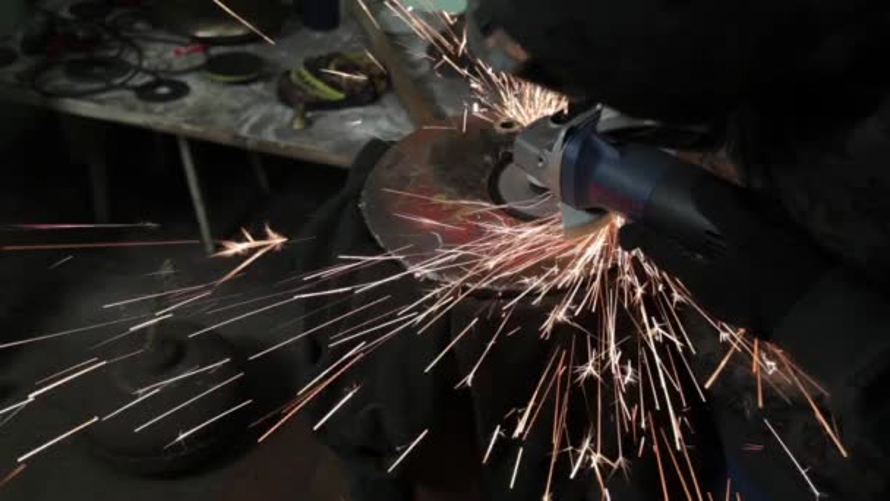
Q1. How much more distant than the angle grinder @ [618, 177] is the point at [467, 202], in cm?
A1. 30 cm

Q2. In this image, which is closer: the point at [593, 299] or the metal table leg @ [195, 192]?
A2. the point at [593, 299]

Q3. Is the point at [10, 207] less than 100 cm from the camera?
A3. no

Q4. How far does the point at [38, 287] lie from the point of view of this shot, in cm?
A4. 223 cm

